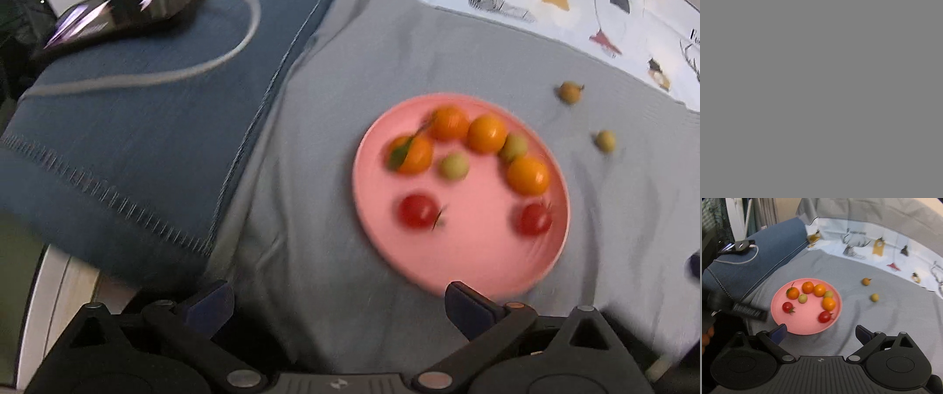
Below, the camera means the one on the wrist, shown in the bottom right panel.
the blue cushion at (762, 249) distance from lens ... 33.1 centimeters
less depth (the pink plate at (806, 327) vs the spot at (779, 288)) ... the pink plate at (806, 327)
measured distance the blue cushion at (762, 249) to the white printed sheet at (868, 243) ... 52.6 centimeters
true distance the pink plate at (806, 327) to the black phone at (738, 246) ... 34.9 centimeters
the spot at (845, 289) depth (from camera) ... 38.1 centimeters
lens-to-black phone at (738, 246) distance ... 27.2 centimeters
